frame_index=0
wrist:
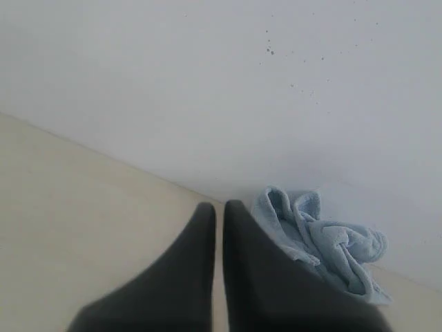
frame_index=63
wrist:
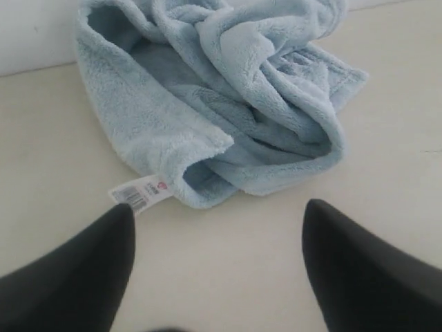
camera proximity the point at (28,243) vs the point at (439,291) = point at (439,291)
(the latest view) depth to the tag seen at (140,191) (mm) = 273
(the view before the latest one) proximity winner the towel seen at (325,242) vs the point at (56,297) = point at (56,297)
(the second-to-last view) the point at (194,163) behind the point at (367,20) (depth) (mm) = 99
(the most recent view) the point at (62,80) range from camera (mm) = 345
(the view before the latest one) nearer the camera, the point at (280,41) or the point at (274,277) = point at (274,277)
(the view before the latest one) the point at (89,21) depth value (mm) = 608
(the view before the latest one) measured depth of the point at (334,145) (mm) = 680
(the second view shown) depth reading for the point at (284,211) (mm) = 272
